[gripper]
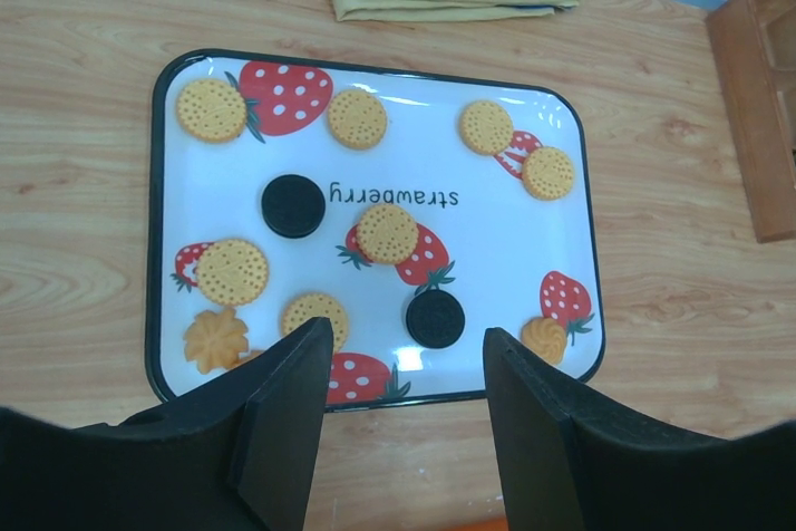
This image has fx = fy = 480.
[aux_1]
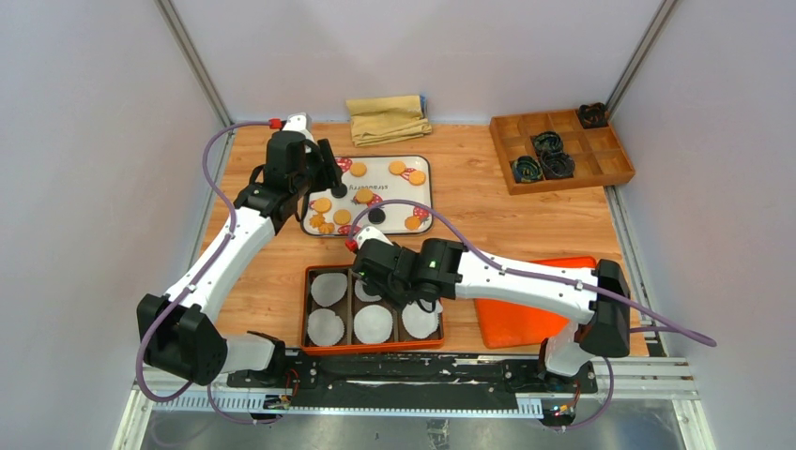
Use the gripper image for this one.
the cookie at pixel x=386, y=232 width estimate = 47 millimeters
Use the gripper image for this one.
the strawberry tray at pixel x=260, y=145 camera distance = 365 millimeters
